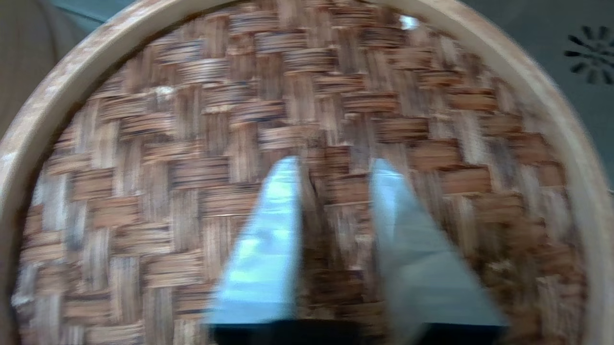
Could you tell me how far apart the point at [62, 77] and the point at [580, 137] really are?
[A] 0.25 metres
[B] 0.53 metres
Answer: A
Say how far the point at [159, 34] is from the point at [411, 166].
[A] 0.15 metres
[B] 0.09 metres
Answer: A
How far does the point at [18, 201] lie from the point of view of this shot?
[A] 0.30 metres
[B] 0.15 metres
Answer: B
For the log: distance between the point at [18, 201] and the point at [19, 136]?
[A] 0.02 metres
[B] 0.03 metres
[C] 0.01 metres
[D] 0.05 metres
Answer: B
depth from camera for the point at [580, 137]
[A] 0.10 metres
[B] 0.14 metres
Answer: B
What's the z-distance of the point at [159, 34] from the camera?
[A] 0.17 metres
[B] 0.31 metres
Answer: A
